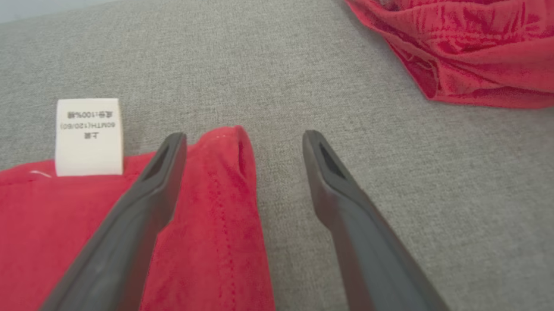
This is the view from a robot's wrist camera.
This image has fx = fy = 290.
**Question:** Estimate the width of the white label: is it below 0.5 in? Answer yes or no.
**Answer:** No.

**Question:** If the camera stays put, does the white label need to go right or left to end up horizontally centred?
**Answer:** Right.

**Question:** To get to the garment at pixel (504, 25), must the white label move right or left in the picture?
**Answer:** Right.

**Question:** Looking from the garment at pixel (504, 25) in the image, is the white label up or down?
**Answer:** Down.

